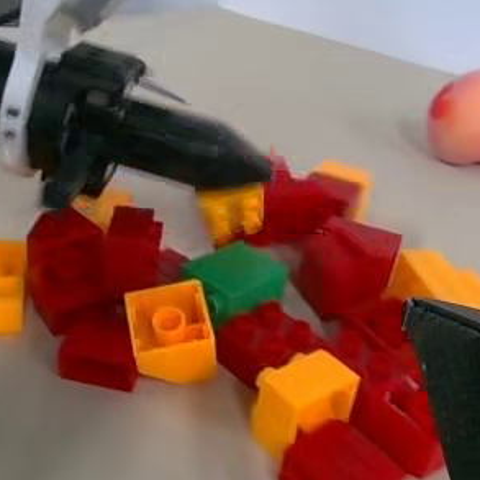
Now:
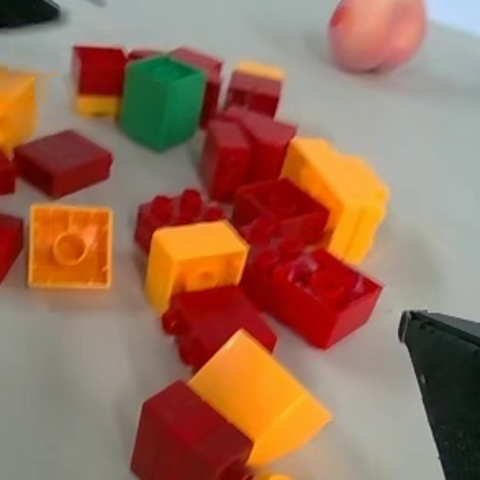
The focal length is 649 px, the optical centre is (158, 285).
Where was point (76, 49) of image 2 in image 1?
hidden
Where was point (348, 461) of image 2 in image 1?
out of view
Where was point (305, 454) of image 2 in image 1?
out of view
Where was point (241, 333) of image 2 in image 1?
out of view
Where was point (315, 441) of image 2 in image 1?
out of view
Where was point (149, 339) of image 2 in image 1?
out of view
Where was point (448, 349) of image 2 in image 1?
on the gripper
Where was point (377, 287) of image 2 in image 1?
out of view
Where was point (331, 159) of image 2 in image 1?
[446, 276]
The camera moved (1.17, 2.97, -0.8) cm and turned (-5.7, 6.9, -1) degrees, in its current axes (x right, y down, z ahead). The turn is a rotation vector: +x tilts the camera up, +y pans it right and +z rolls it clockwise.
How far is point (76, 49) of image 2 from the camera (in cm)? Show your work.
In image 1: hidden, so can't triangulate
Depth ≈ 37.9 cm
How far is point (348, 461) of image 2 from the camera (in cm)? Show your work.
In image 1: out of view, so can't triangulate
Depth ≈ 21.6 cm
